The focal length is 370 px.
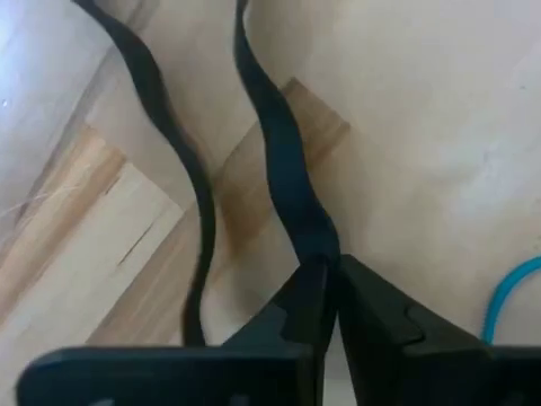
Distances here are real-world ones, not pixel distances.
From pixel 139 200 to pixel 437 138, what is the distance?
9.1 centimetres

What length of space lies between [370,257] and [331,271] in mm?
16

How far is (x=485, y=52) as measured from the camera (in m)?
0.089

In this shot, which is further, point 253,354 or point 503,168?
point 503,168

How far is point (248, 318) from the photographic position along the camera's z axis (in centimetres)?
11.6

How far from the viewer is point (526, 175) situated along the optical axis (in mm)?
91

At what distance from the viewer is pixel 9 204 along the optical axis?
0.425 ft

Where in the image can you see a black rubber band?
[272,124]

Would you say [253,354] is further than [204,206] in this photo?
No

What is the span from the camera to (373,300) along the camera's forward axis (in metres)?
0.073

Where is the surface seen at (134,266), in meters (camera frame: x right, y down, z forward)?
(-0.044, 0.021, 0.122)

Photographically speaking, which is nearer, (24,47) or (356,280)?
(356,280)

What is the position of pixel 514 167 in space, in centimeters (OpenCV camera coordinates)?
(6.4, -0.9, 9.1)

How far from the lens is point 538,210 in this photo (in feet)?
0.300

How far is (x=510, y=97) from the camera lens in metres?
0.089

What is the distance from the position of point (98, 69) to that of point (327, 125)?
0.234 ft

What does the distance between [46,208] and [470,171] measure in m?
0.132

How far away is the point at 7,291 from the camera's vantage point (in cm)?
13.6
